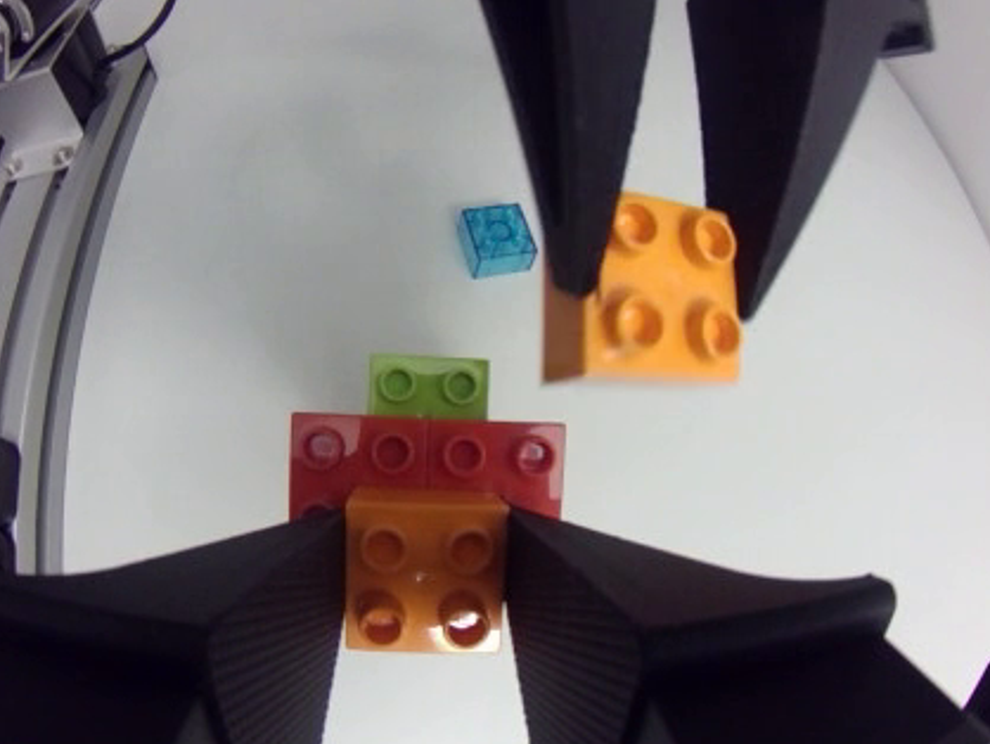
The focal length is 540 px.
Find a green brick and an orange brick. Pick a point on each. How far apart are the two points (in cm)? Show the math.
Green brick: pixel (420, 385), depth ≈ 14.4 cm
Orange brick: pixel (652, 330), depth ≈ 7.9 cm
Difference across the image ≈ 3.9 cm
Depth difference = 14.4 − 7.9 = 6.5 cm
Total distance = √(difference across the image² + depth difference²) = √(3.9² + 6.5²) = 7.6 cm
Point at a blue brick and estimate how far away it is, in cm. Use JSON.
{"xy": [498, 247], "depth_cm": 25.7}
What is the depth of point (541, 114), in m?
0.07
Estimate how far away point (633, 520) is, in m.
0.24
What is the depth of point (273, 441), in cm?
23.5
